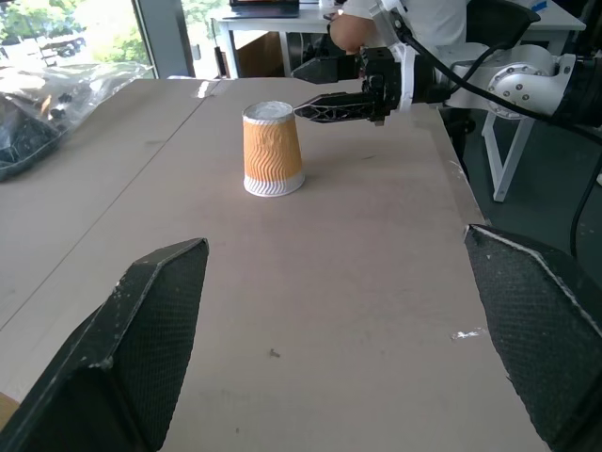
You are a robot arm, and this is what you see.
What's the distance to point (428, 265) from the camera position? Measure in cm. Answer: 31.2 cm
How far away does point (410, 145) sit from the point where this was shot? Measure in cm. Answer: 46.9 cm
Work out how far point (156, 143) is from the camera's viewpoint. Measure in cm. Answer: 50.3 cm
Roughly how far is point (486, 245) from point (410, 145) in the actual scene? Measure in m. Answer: 0.406 m
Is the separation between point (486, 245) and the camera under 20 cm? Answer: Yep
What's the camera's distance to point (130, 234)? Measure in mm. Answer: 353 mm
